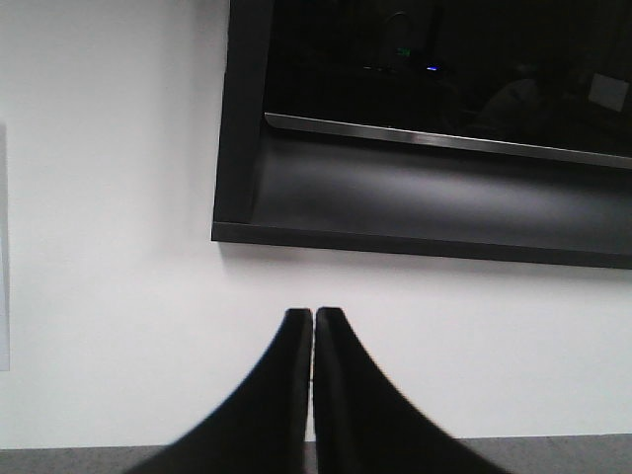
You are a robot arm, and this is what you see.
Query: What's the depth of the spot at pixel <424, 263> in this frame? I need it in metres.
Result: 0.600 m
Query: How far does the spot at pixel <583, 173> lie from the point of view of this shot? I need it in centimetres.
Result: 60.3 cm
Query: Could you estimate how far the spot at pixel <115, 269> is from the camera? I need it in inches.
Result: 20.8 in
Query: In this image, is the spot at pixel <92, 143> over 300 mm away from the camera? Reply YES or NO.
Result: YES
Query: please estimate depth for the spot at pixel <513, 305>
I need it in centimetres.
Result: 64.1 cm
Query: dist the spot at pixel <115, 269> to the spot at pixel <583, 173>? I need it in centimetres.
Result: 55.8 cm
